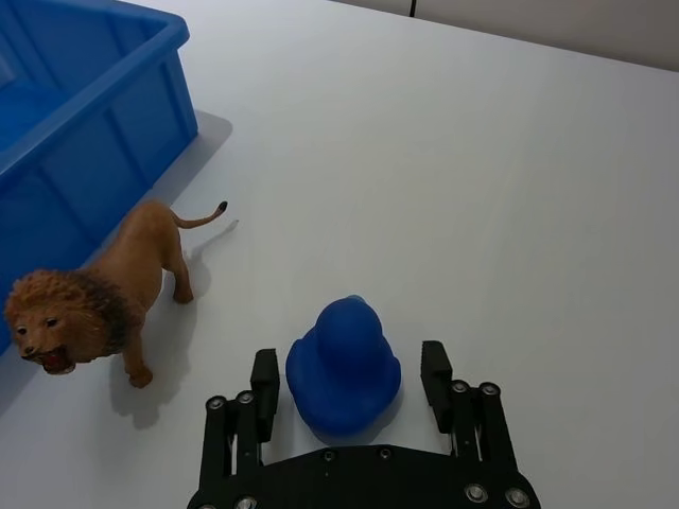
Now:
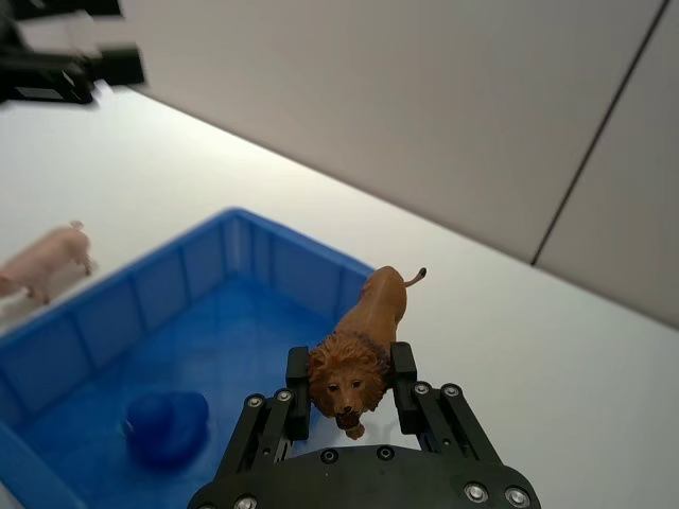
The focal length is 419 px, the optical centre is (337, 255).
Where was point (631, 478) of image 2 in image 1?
[512, 200]
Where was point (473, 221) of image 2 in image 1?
out of view
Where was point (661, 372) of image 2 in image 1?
[555, 94]
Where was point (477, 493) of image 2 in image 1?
on the gripper
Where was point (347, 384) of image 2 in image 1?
moved
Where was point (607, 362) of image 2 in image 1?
[494, 95]
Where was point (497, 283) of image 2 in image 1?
[365, 40]
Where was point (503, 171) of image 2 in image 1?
out of view
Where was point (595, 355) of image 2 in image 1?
[481, 91]
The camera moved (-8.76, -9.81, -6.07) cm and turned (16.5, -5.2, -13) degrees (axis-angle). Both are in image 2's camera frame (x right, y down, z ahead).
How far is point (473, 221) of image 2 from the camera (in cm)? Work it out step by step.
Match in image 1: out of view, so can't triangulate
Depth ≈ 52.5 cm
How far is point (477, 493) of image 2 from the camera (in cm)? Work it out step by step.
Match in image 1: it moves with the camera, so can't triangulate
Depth ≈ 10.0 cm
